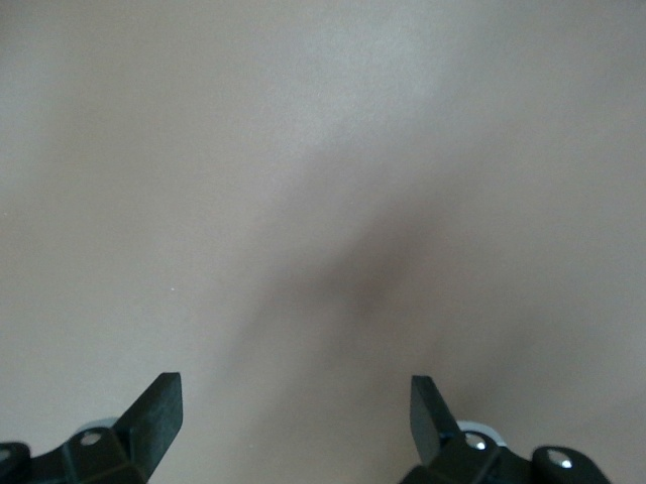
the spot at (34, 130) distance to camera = 31.2 cm
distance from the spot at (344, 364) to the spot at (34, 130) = 31.9 cm
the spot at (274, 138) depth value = 30.0 cm
